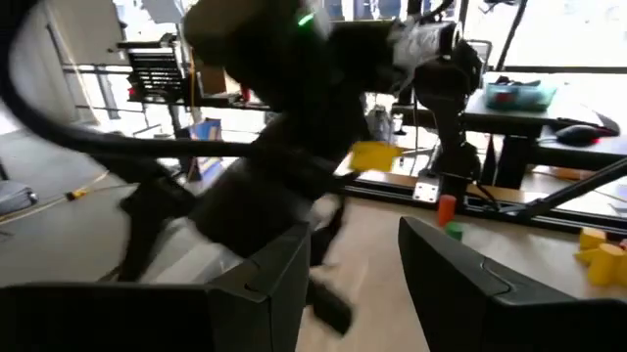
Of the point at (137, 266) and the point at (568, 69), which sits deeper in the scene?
the point at (568, 69)

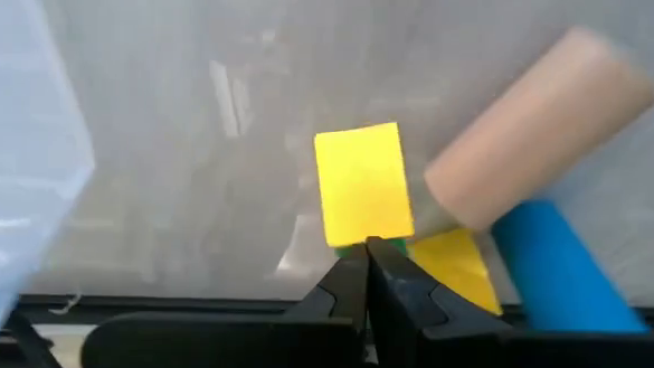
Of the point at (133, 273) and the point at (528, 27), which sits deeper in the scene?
the point at (133, 273)

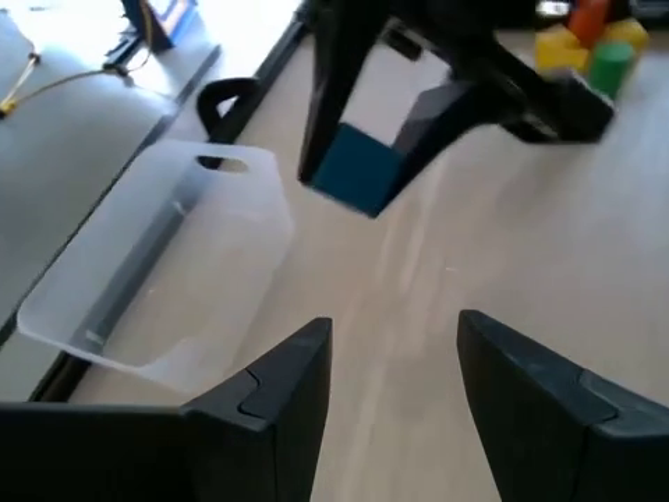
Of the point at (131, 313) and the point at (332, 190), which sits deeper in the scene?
the point at (131, 313)

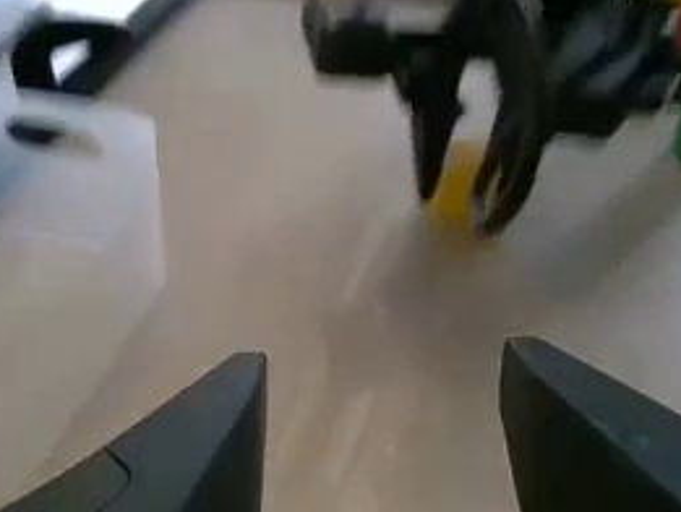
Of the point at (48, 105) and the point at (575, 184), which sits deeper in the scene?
the point at (575, 184)

